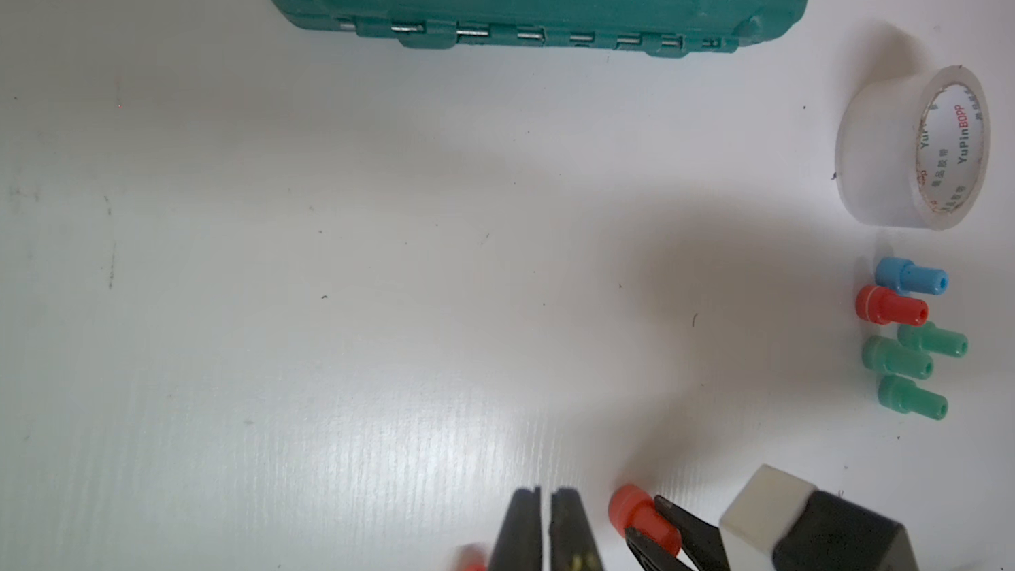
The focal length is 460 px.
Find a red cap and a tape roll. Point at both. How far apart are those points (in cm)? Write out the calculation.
Red cap: pixel (882, 308), depth ≈ 33.0 cm
Tape roll: pixel (913, 132), depth ≈ 27.9 cm
Difference in the image plane ≈ 10.8 cm
Depth difference = 33.0 − 27.9 = 5.1 cm
Straight-line distance = √(difference in the image plane² + depth difference²) = √(10.8² + 5.1²) = 11.9 cm
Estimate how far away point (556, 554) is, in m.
0.07
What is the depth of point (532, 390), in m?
0.24
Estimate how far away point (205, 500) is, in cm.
18.2
